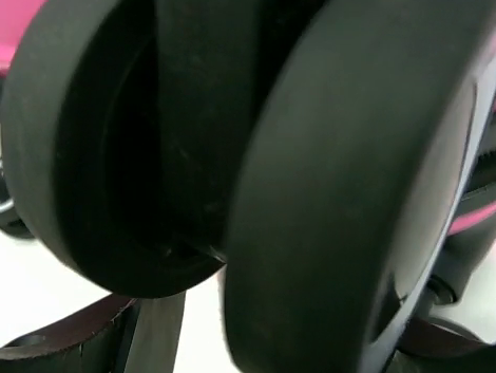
Does the caster wheel at (361, 156) lie closer than 42 millimetres to the tips of the claw? -> no
